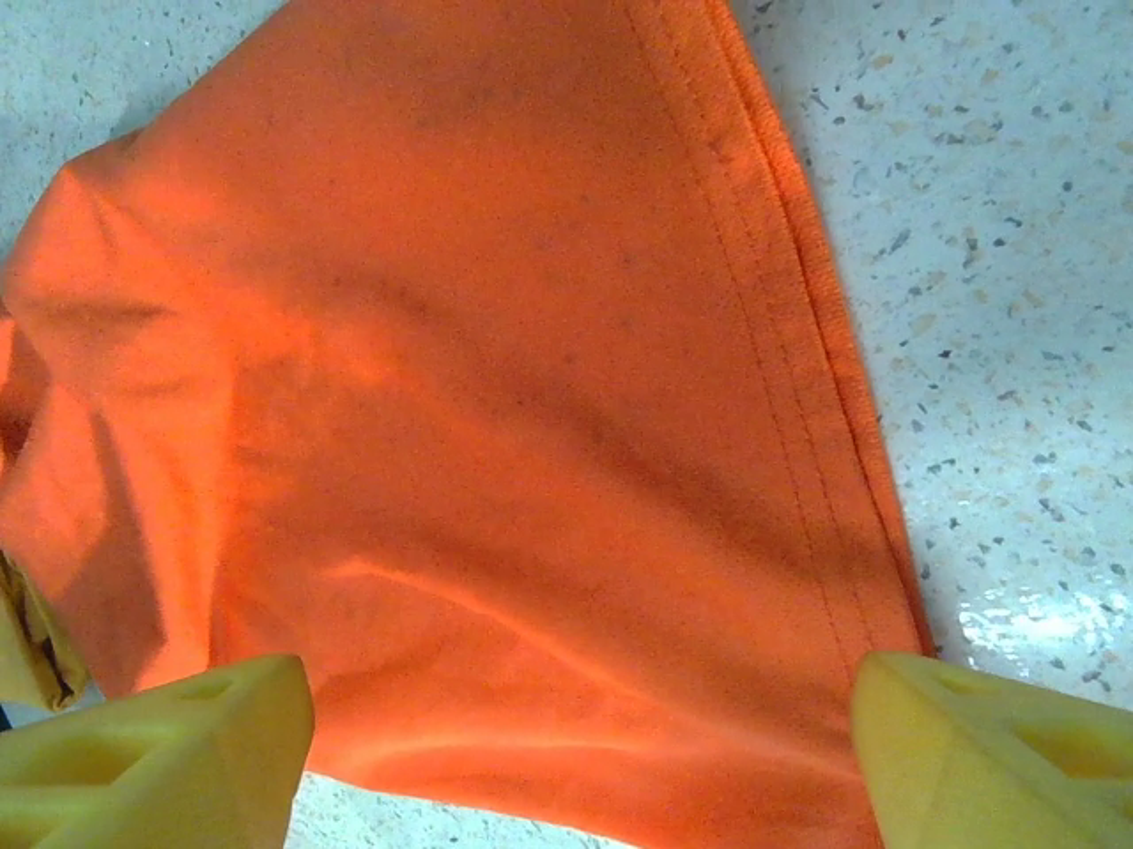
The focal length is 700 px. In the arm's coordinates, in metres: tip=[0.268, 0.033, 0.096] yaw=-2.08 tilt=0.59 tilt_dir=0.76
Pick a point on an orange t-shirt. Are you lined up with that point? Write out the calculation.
Orange t-shirt: pixel (434, 375)
Going straight down, the gripper lands at: (778, 487)
Error right in the image ~ -0.106 m
Error up in the image ~ 0.015 m
Image right, in the arm's axes = (cos(yaw), sin(yaw)) = (cos(-2.08), sin(-2.08)) = (-0.487, -0.873)
Image up, in the arm's axes = (-sin(yaw), cos(yaw)) = (0.873, -0.487)
Move = error right * image right + error up * image up = -0.106 * (-0.487, -0.873) + 0.015 * (0.873, -0.487) = (0.065, 0.085) m
Goal = tip + move = (0.268, 0.033) + (0.065, 0.085) = (0.333, 0.118) m
Length of the move = sqrt(0.065**2 + 0.085**2) = 0.107 m
Lined up (within 0.02 m)? 0.107 >= 0.02, so no
